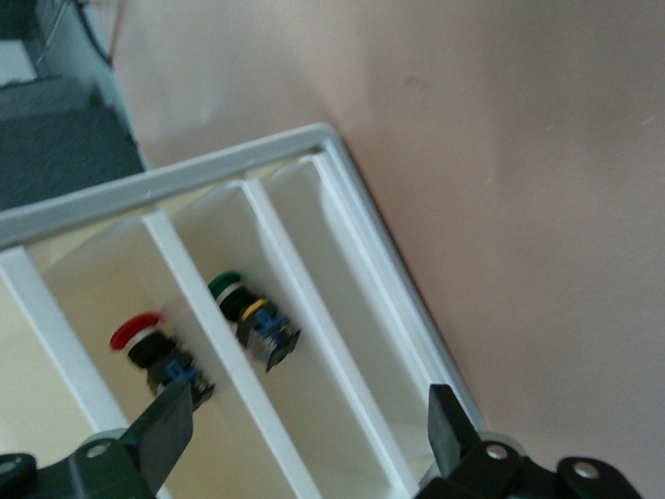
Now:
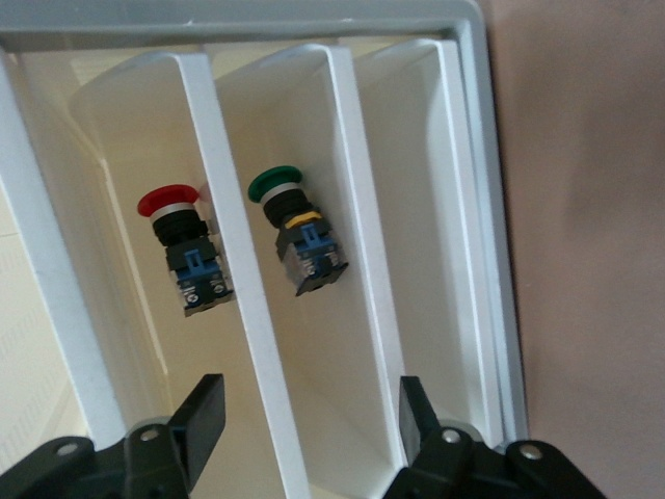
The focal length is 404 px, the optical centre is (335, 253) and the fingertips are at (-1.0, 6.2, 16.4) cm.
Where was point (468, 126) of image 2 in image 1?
[351, 203]
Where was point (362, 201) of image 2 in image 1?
[298, 276]
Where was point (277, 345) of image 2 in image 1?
[271, 404]
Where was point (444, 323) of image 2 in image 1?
[387, 352]
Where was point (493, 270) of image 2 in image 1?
[405, 297]
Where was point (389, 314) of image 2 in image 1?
[345, 355]
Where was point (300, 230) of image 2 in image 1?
[255, 316]
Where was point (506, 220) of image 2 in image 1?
[400, 257]
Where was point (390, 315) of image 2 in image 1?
[346, 356]
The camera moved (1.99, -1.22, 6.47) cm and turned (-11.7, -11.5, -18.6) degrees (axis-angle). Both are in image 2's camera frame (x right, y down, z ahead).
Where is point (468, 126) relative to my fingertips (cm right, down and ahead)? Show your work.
In image 1: (351, 203)
Lens distortion: small, but the parallax is too slight for a reliable depth
Depth ~ 22.4 cm
Right of the camera = (x - centre x) * depth / focal length = (468 - 335) * 22.4 / 404 = 7.4 cm
Down from the camera = (y - centre y) * depth / focal length = (126 - 253) * 22.4 / 404 = -7.0 cm
Offset = (right, down, depth) - fingertips = (7.4, -7.0, 22.4) - (-1.0, 6.2, 16.4) = (8.4, -13.2, 6.0) cm
Is that point where the fingertips would close? no
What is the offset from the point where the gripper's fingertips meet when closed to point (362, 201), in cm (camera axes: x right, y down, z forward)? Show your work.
In image 1: (298, 276)
Lens distortion: small
Without the rotation = (298, 276) rotated by (11.7, 11.5, 18.6) degrees = (386, 194)
Parallax in x = 386 - 362 = 24 px
Pixels from centre = 386 - 335 = 51 px
Depth = (focal length * move right - pixels from centre * move ahead) / parallax = (404 * 1.99 - 51 * 6.47) / 24 = (803.96 - 329.97) / 24 = 473.99 / 24 = 19.7 cm
Right of the camera = (x - centre x) * depth / focal length = (362 - 335) * 19.7 / 404 = 1.3 cm
Down from the camera = (y - centre y) * depth / focal length = (201 - 253) * 19.7 / 404 = -2.5 cm
Offset = (right, down, depth) - fingertips = (1.3, -2.5, 19.7) - (-1.0, 6.2, 16.4) = (2.3, -8.7, 3.3) cm
Is that point where the fingertips would close? no
